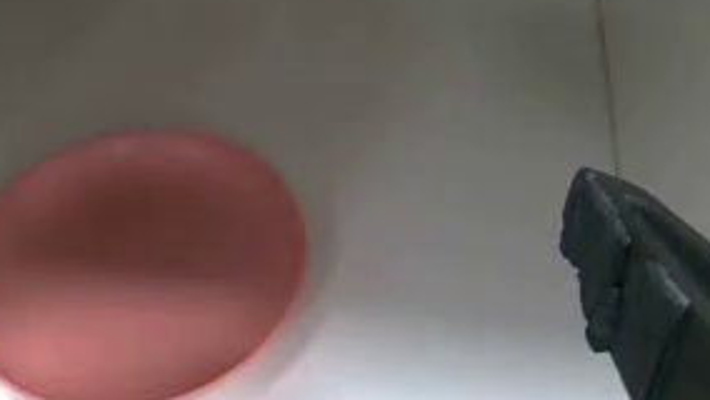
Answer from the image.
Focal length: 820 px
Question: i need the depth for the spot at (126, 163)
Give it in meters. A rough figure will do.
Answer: approximately 0.38 m

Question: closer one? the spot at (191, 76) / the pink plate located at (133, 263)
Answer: the pink plate located at (133, 263)

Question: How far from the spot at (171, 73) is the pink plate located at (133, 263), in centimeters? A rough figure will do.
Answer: approximately 14 cm

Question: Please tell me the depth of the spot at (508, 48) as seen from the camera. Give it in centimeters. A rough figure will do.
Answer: approximately 45 cm

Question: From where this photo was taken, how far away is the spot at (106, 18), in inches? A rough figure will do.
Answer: approximately 19 in

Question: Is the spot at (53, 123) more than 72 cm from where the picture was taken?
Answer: no

